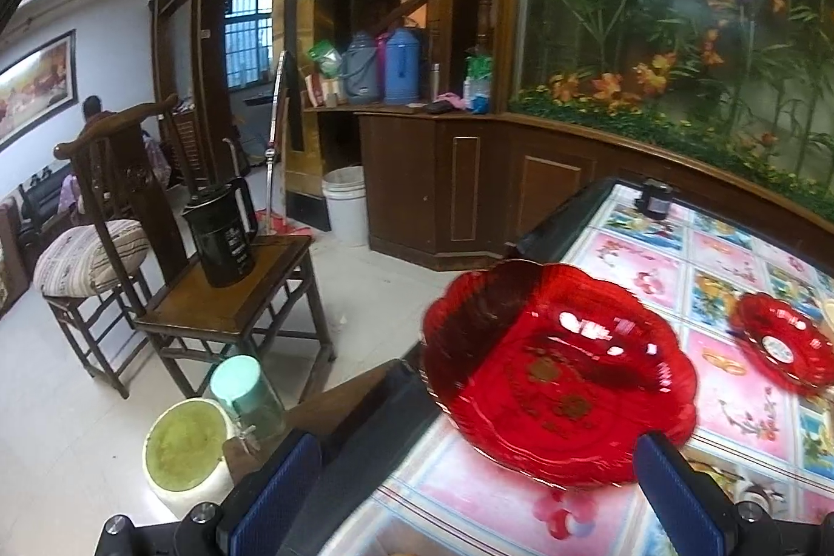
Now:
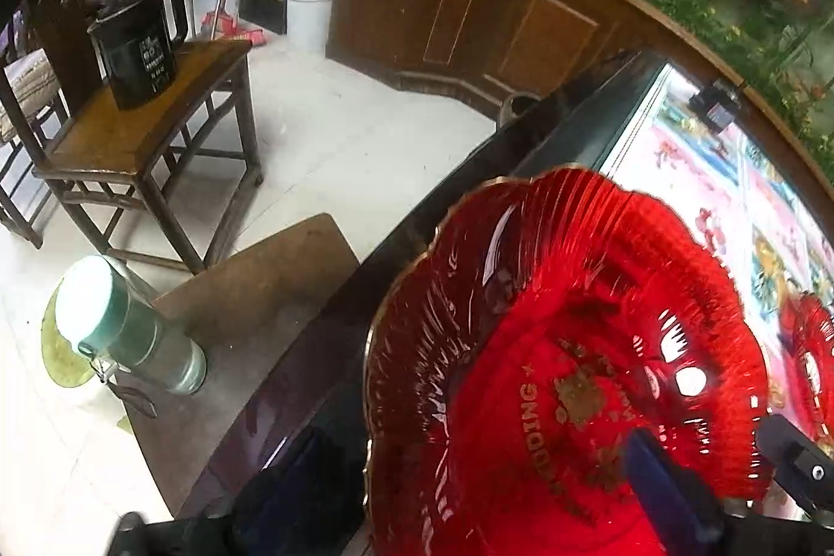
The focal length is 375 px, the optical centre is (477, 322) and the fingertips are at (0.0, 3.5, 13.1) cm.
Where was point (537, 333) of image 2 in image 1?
[516, 347]
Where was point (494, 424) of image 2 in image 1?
[495, 389]
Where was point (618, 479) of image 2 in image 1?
[577, 413]
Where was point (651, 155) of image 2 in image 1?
[595, 252]
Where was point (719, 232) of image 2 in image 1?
[657, 282]
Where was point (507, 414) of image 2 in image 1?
[502, 385]
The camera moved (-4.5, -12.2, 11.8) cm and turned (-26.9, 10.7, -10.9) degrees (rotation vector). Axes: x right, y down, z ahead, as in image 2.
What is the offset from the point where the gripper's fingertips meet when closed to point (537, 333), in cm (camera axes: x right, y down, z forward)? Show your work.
Match in image 1: (516, 347)
Lens distortion: small
Corrected for the turn = (516, 347) rotated by (26.9, -10.7, 10.9) degrees = (457, 164)
Shift in y = 164 - 333 = -169 px
Pixels from centre = 164 - 322 = -158 px
Depth = (focal length · move down - pixels from centre · move ahead) / shift = (375 · (-12.2) - (-158) · 11.8) / (-169) = (-4575 - (-1864.4)) / (-169) = -2710.6 / (-169) = 16.0 cm
Right of the camera = (x - centre x) · depth / focal length = (537 - 477) · 16.0 / 375 = 2.6 cm
Down from the camera = (y - centre y) · depth / focal length = (333 - 322) · 16.0 / 375 = 0.5 cm
Offset = (right, down, depth) - fingertips = (2.6, 0.5, 16.0) - (0.0, 3.5, 13.1) = (2.6, -3.0, 2.9) cm
If I closed now, would that point be between the fingertips? no
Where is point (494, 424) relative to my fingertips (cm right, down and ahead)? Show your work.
Match in image 1: (495, 389)
Lens distortion: small
Corrected for the turn = (495, 389) rotated by (26.9, -10.7, 10.9) degrees = (427, 205)
Shift in y = 205 - 424 = -219 px
Pixels from centre = 205 - 322 = -117 px
Depth = (focal length · move down - pixels from centre · move ahead) / shift = (375 · (-12.2) - (-117) · 11.8) / (-219) = (-4575 - (-1380.6)) / (-219) = -3194.4 / (-219) = 14.6 cm
Right of the camera = (x - centre x) · depth / focal length = (494 - 477) · 14.6 / 375 = 0.7 cm
Down from the camera = (y - centre y) · depth / focal length = (424 - 322) · 14.6 / 375 = 4.0 cm
Offset = (right, down, depth) - fingertips = (0.7, 4.0, 14.6) - (0.0, 3.5, 13.1) = (0.7, 0.5, 1.5) cm
If I closed now, would that point be between the fingertips? maybe
